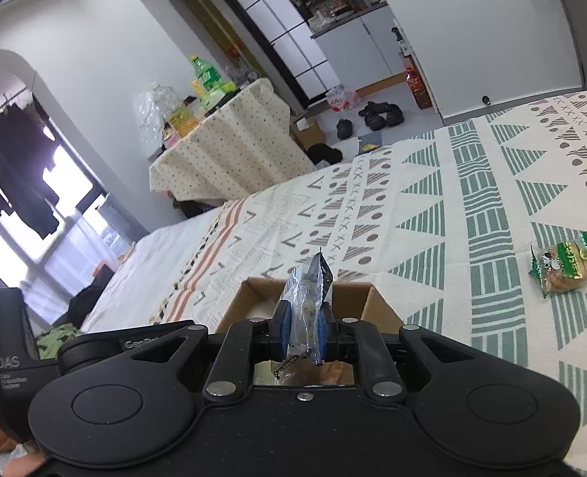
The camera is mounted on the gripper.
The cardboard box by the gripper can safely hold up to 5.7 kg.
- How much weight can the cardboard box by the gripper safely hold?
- 5.7 kg
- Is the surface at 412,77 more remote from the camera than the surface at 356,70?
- no
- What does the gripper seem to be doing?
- Moving a plastic package into or out of a box
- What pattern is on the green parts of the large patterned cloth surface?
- Striped triangles and a striped band
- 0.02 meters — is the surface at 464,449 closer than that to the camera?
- no
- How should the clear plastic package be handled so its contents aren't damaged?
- Grip it gently, without squeezing hard
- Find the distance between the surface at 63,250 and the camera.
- 1.97 meters
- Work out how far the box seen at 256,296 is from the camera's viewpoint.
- 0.29 meters
